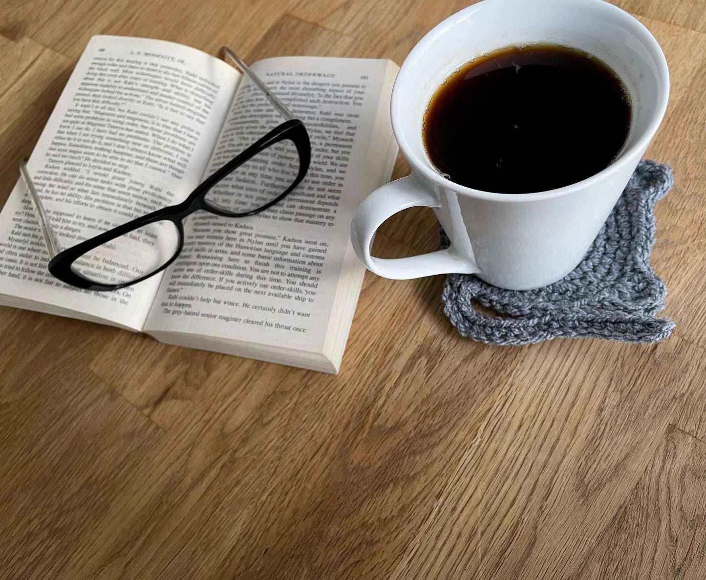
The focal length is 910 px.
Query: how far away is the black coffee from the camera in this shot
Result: About 0.36 metres from the camera.
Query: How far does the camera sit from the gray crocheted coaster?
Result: It's roughly 0.39 metres from the lens.
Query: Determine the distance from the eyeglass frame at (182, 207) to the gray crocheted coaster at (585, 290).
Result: Looks like 0.19 metres.
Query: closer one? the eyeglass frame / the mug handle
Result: Going with the mug handle.
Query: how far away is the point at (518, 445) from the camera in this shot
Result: Estimated at 0.38 metres.
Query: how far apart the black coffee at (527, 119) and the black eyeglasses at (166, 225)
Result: It comes to 0.19 metres.
